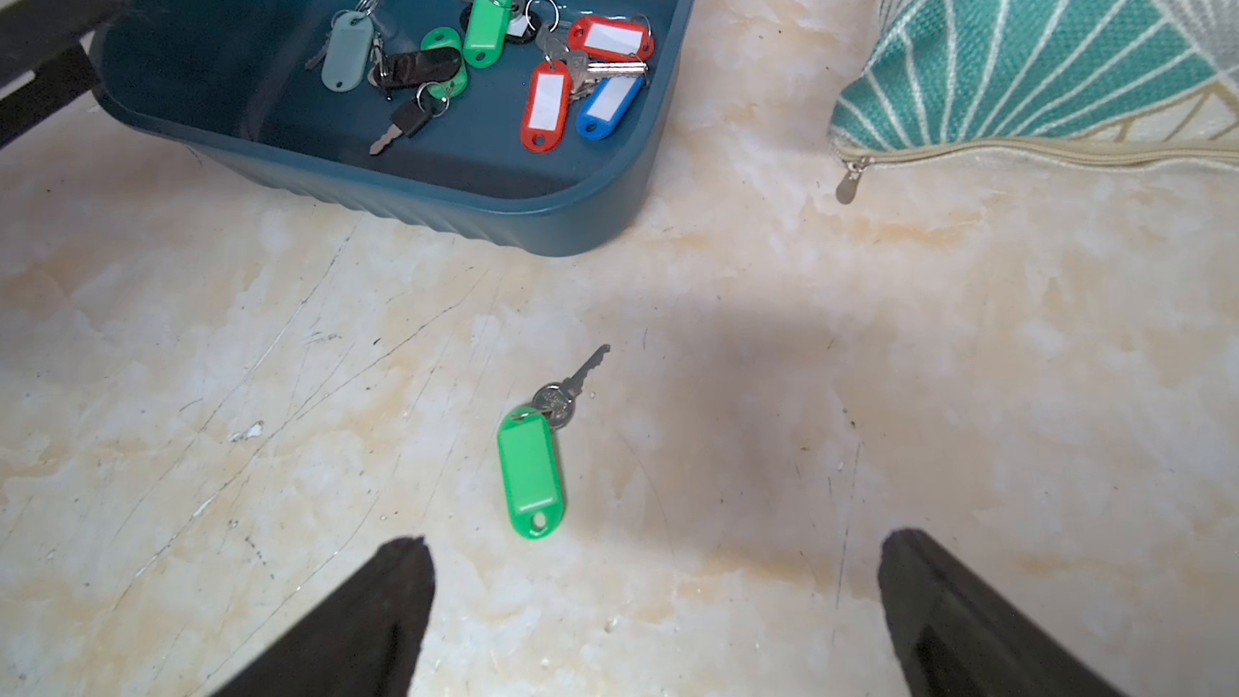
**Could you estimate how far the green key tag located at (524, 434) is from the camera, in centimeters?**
~20.4cm

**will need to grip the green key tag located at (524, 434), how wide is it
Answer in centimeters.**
~2.3cm

